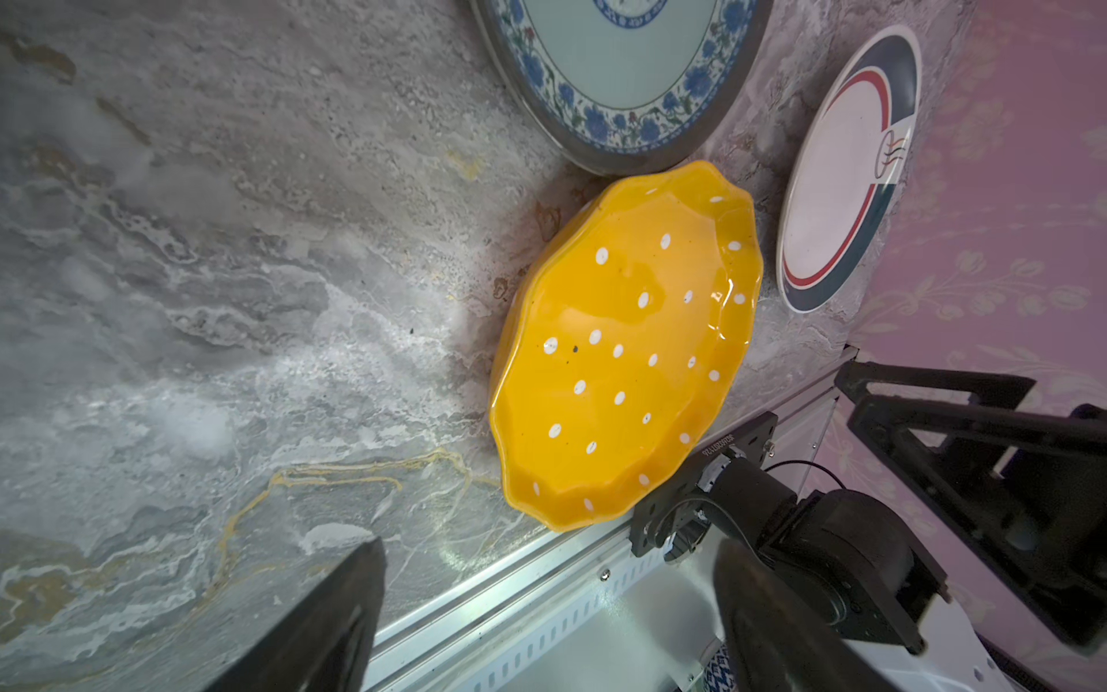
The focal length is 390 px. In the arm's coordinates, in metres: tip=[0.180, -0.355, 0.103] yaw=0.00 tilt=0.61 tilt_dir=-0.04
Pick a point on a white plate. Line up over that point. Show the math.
White plate: pixel (862, 128)
Spot straight below the gripper: (416, 379)
Error right in the picture ~ 0.353 m
Error up in the picture ~ 0.085 m
Picture right, in the arm's axes = (cos(yaw), sin(yaw)) = (cos(0.00), sin(0.00)) = (1.000, 0.000)
Picture up, in the arm's axes = (-sin(yaw), cos(yaw)) = (0.000, 1.000)
Move = error right * picture right + error up * picture up = 0.353 * (1.000, 0.000) + 0.085 * (0.000, 1.000) = (0.353, 0.085) m
Target = tip + move = (0.180, -0.355) + (0.353, 0.085) = (0.533, -0.270) m
Length of the move = sqrt(0.353**2 + 0.085**2) = 0.363 m
Lined up before the move (within 0.02 m)? 0.363 >= 0.02, so no
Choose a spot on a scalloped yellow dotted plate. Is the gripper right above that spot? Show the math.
Scalloped yellow dotted plate: pixel (624, 342)
Spot straight below the gripper: (416, 379)
Error right in the picture ~ 0.111 m
Error up in the picture ~ -0.013 m, ignoring height (the point only appears above the landing spot because of the viewpoint)
Picture right, in the arm's axes = (cos(yaw), sin(yaw)) = (cos(0.00), sin(0.00)) = (1.000, 0.000)
Picture up, in the arm's axes = (-sin(yaw), cos(yaw)) = (0.000, 1.000)
Move = error right * picture right + error up * picture up = 0.111 * (1.000, 0.000) + (-0.013) * (0.000, 1.000) = (0.111, -0.013) m
Target = tip + move = (0.180, -0.355) + (0.111, -0.013) = (0.291, -0.368) m
Length of the move = sqrt(0.111**2 + (-0.013)**2) = 0.112 m
Lined up (within 0.02 m)? 0.112 >= 0.02, so no
